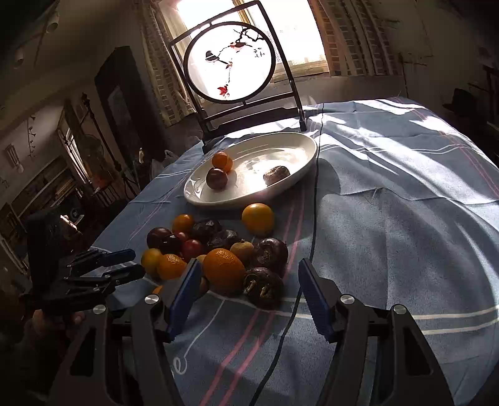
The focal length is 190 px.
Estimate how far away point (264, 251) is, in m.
0.174
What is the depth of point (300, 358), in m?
0.099
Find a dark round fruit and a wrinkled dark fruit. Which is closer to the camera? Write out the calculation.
Dark round fruit: at (217, 178), depth ≈ 33.1 cm
Wrinkled dark fruit: at (262, 285), depth ≈ 14.7 cm
Depths: 14.7 < 33.1
Closer to the camera: wrinkled dark fruit
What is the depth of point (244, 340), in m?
0.129
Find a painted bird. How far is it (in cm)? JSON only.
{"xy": [212, 58], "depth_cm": 46.5}
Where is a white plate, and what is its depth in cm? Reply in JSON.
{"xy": [255, 155], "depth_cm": 41.6}
